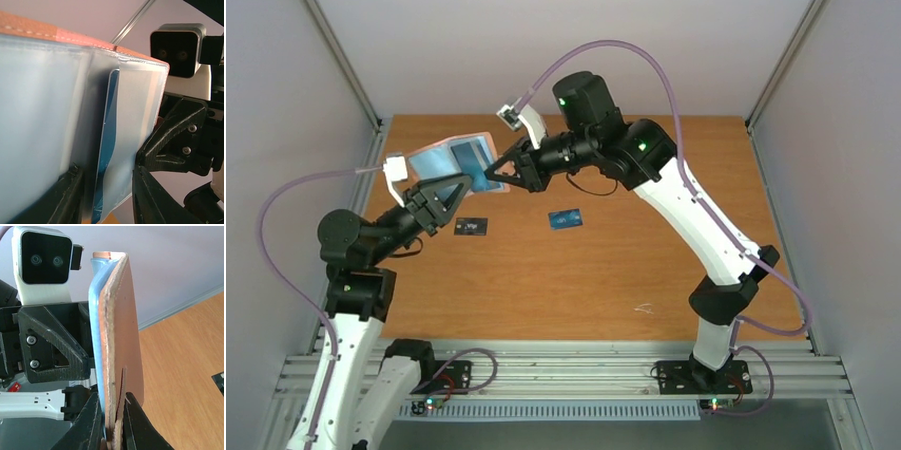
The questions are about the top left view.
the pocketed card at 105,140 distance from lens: 0.08 metres.
